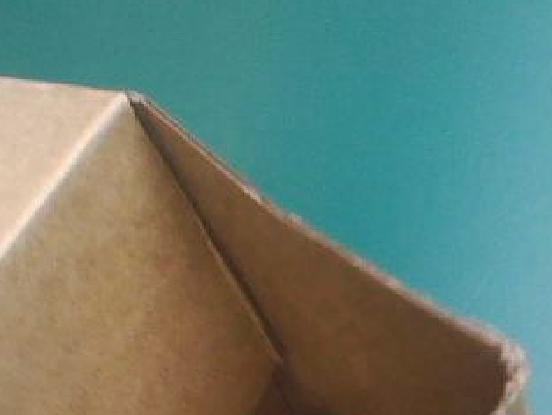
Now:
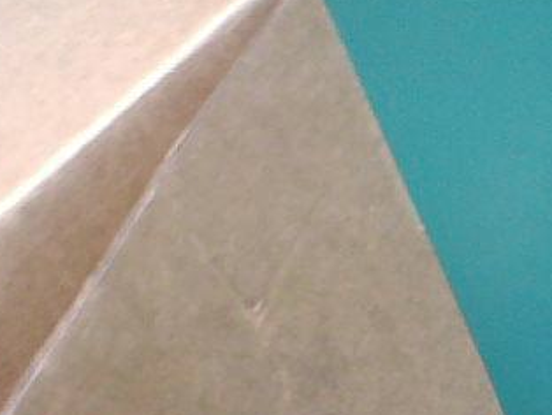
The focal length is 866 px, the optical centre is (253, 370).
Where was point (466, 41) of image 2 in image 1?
[189, 28]
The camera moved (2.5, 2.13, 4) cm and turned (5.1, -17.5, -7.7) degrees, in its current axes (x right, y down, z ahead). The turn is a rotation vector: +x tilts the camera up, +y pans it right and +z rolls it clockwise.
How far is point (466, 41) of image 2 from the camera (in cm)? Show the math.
Same point in image 1: (189, 28)
Lens distortion: small
With the camera's turn undone = (189, 28) rotated by (-5.1, 17.5, 7.7) degrees = (497, 118)
Parallax in y = 118 − 41 = 77 px
Pixels from centre = 118 − 370 = -252 px
Depth = (focal length × move down − pixels from centre × move ahead) ÷ parallax = (866 × 2.13 − (-252) × 4) ÷ 77 = (1844.58 − (-1008)) ÷ 77 = 2852.58 ÷ 77 = 37.0 cm
